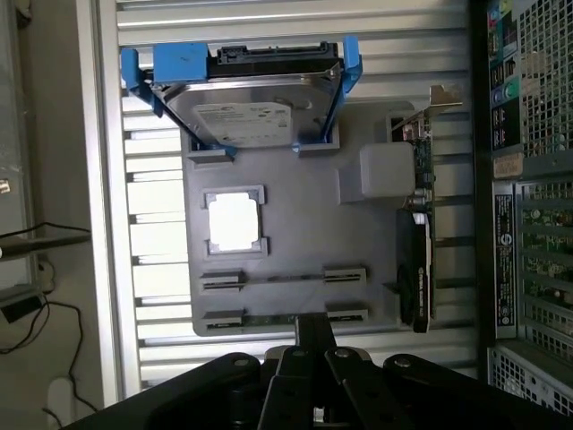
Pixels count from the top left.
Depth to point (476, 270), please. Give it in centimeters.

32.0 centimeters.

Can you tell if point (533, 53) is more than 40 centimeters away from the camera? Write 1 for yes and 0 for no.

0

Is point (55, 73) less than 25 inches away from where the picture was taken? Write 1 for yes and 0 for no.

0

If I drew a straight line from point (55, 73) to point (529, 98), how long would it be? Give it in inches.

54.1 inches.

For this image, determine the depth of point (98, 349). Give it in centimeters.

122.0 centimeters.

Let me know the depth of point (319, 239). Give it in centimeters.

32.5 centimeters.

